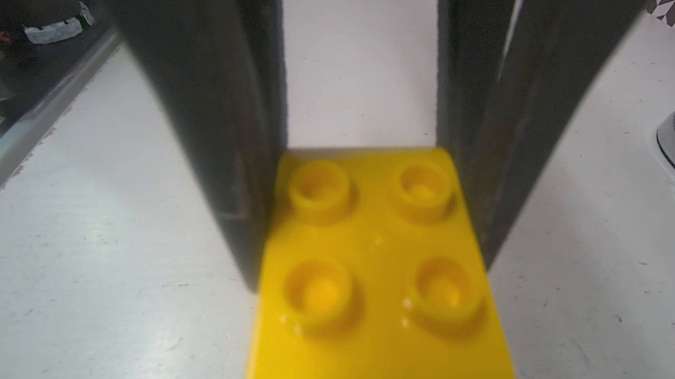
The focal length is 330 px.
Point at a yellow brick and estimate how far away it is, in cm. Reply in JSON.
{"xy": [353, 291], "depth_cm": 5.4}
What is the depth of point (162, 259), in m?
0.145
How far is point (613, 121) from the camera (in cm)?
29.2
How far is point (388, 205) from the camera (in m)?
0.063
